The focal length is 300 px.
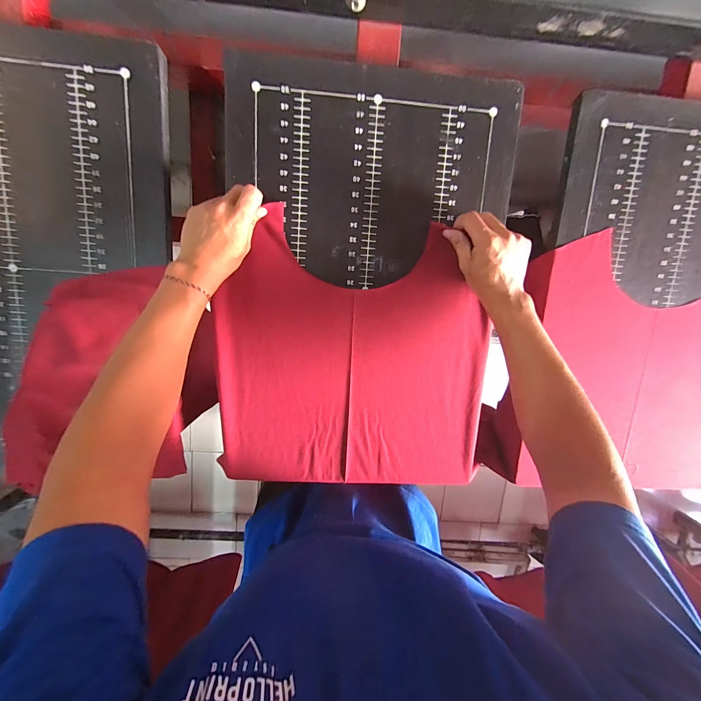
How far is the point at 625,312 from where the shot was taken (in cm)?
46.3

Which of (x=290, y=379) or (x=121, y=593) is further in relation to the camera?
(x=290, y=379)

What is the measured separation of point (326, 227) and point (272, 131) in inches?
5.46

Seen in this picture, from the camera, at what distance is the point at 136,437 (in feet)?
0.891

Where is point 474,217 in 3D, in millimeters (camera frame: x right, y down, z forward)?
(161, -171, 386)

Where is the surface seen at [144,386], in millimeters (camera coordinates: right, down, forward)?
(-200, 35, 289)

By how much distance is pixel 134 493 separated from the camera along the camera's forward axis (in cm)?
26.6

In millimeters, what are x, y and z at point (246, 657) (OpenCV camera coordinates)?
(-74, 220, 214)

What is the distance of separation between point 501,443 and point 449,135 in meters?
0.525

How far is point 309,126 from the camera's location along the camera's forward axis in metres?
0.399

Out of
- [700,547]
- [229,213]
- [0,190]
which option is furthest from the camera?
[700,547]

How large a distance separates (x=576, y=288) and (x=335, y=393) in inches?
16.49

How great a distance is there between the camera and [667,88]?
0.470 meters

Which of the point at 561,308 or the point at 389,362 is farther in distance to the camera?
the point at 561,308

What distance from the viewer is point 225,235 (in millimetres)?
359

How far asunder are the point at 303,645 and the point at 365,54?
657mm

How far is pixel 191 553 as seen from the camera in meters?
1.604

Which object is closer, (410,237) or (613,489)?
(613,489)

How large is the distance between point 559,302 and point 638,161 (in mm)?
218

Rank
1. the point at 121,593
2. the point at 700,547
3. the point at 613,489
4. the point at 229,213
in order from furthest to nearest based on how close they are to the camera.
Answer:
the point at 700,547 > the point at 229,213 > the point at 613,489 > the point at 121,593

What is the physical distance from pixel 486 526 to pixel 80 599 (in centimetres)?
189.3

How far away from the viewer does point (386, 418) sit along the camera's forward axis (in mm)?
472

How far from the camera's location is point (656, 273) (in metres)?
0.466
